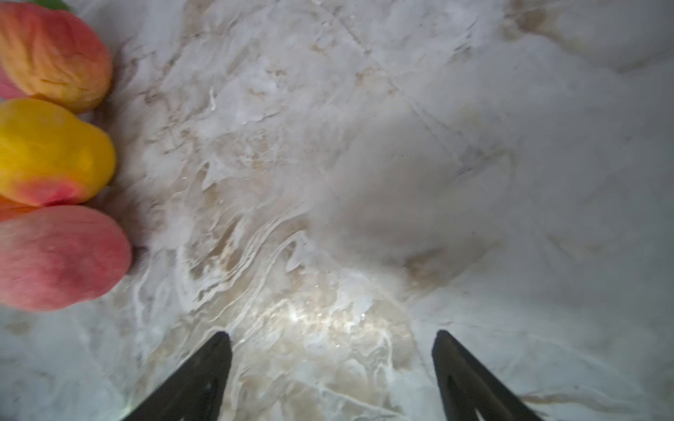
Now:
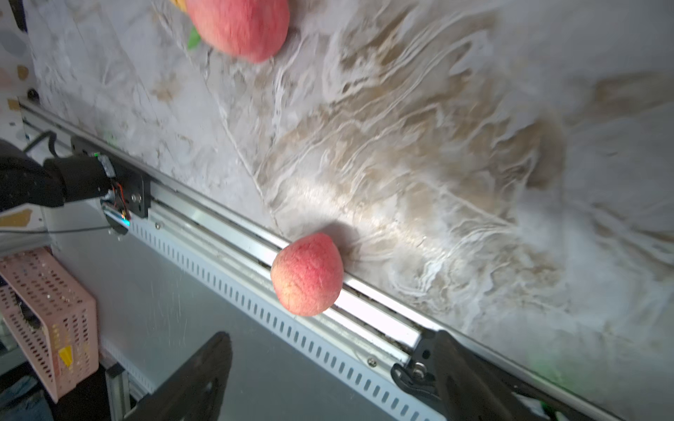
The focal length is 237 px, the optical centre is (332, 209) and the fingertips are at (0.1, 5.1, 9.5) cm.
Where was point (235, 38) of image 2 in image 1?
[44, 303]
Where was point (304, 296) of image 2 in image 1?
out of view
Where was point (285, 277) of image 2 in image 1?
out of view
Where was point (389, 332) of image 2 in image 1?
out of view
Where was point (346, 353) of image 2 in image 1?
out of view
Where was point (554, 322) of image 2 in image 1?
out of view
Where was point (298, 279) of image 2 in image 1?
out of view
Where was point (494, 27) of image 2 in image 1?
[309, 226]
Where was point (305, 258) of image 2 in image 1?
out of view
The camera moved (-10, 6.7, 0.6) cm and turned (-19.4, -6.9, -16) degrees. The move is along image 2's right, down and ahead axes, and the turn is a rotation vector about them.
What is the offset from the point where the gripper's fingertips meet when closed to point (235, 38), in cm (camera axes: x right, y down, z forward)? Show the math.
In image 1: (44, 303)
Lens distortion: small
Without the rotation = (44, 303) rotated by (19.4, 6.9, 16) degrees = (108, 147)
Disparity in x = 108 - 235 = -127 px
Pixels from centre = 108 - 332 = -224 px
Depth = (focal length * move right - pixels from centre * move ahead) / disparity = (237 * (-10) - (-224) * 0.6) / (-127) = (-2370 - (-134.4)) / (-127) = -2235.6 / (-127) = 17.6 cm
Right of the camera: about -7.2 cm
Down from the camera: about -11.9 cm
From the fingertips = (right, down, depth) - fingertips = (-7.2, -11.9, 17.6) - (0.1, 5.1, 9.5) = (-7.3, -17.0, 8.1) cm
Would closing now pinch that exact spot? no
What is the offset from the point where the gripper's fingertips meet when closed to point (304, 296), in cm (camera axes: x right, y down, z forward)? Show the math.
In image 1: out of view, so can't triangulate
Depth by eye: about 19.9 cm
Right of the camera: about -2.3 cm
Down from the camera: about 6.9 cm
From the fingertips = (right, down, depth) - fingertips = (-2.3, 6.9, 19.9) - (0.1, 5.1, 9.5) = (-2.4, 1.8, 10.4) cm
Would closing now pinch that exact spot? no
